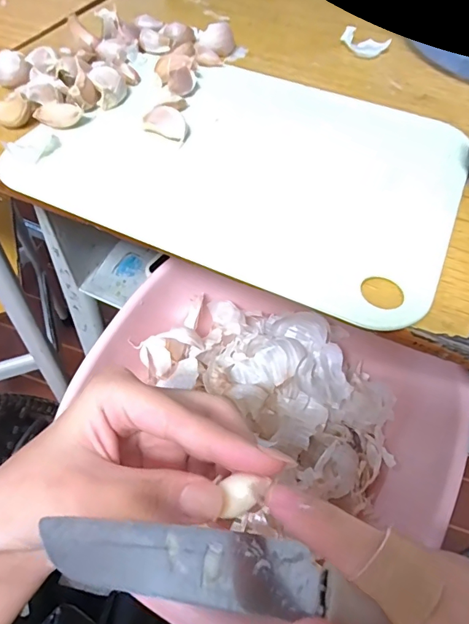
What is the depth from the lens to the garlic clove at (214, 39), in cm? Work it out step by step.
Edge pixels: (197, 42), (235, 42)
Real size parallel to the image plane ≈ 2.9 cm
Size in pixels = 235 - 197 = 38 px
Focal length ≈ 430 px
Depth = focal length * real size / size in pixels = 430 * 2.9 / 38 = 32.8 cm
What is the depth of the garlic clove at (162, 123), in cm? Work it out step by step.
Edge pixels: (144, 116), (187, 133)
Real size parallel to the image plane ≈ 2.8 cm
Size in pixels = sqrt((187 - 144)^2 + (133 - 116)^2) = 46 px
Depth = focal length * real size / size in pixels = 430 * 2.8 / 46 = 26.2 cm
